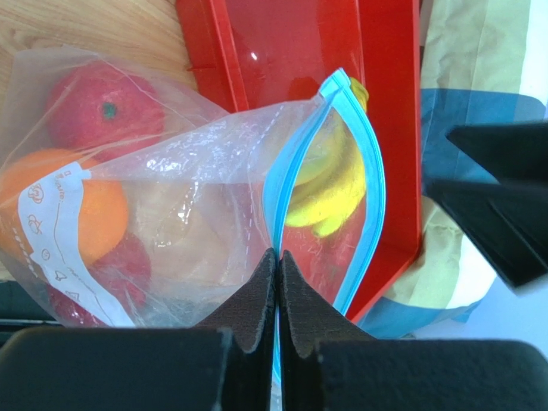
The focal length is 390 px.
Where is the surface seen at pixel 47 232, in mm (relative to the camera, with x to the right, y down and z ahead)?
(-104, 12, 178)

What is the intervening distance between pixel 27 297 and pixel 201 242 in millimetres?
230

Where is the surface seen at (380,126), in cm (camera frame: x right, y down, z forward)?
(15.2, -11.2, 54.8)

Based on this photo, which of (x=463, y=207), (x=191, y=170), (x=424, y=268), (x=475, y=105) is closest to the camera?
(x=191, y=170)

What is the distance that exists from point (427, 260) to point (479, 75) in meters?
0.28

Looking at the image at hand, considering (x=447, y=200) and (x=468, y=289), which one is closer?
(x=447, y=200)

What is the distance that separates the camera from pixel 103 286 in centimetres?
17.8

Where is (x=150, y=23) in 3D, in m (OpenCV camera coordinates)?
(-0.102, -0.151, 0.321)

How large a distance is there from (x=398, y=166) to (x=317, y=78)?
185 mm

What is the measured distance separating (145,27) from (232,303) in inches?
11.78

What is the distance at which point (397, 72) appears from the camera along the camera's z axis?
494 millimetres

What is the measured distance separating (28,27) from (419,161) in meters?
0.47

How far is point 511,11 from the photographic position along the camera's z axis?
1.717 ft

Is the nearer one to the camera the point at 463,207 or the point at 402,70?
the point at 463,207

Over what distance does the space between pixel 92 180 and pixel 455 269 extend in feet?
1.90

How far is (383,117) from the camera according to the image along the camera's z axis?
538 millimetres

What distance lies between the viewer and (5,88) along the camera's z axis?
0.27 meters

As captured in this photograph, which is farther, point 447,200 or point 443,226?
point 443,226

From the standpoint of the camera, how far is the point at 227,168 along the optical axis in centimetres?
16.9

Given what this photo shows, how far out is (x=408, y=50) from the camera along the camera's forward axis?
47.0 centimetres

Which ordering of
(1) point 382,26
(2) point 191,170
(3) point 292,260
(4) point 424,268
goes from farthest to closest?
(4) point 424,268, (1) point 382,26, (2) point 191,170, (3) point 292,260

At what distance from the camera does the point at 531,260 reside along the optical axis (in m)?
0.22

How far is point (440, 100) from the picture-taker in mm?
566
